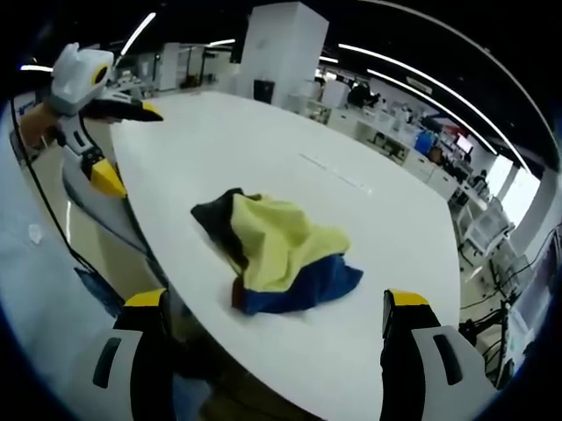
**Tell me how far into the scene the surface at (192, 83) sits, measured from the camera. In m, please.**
5.692 meters

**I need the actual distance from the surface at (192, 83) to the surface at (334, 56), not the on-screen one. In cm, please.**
565.4 centimeters

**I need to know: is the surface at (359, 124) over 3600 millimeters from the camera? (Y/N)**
N

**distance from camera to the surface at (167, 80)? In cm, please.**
482.4 centimeters

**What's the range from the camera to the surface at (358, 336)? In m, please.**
0.230 meters

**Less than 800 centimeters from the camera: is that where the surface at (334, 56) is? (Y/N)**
Y

